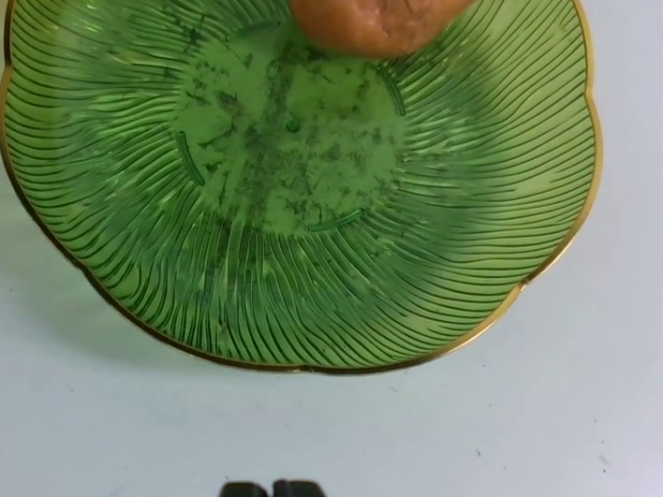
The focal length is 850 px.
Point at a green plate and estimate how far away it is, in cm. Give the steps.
Position in the image: (280, 283)
Opposite edges: (7, 172), (600, 172)
Span in pixels = 600 - 7 = 593 px
Actual span: about 24.3 cm
Depth = focal length * actual span / span in pixels = 850 * 24.3 / 593 = 34.8 cm
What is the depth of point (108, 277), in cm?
33.9
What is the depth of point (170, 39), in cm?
39.5
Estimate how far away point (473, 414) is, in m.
0.363
